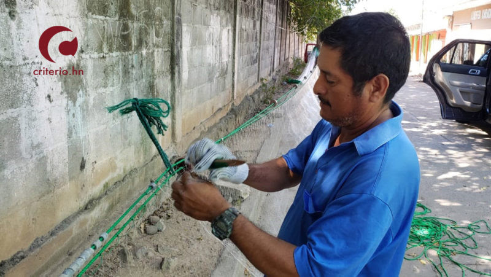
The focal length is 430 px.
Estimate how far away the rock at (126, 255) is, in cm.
307.4
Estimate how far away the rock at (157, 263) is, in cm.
314.5
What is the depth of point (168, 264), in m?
3.057
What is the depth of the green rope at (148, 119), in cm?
189.1
